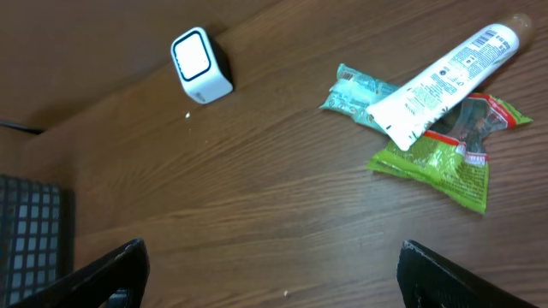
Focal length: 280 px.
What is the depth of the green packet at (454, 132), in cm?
35.4
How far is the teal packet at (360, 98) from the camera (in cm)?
41.7
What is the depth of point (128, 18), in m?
0.566
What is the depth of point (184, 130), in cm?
61.4
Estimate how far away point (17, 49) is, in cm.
60.5
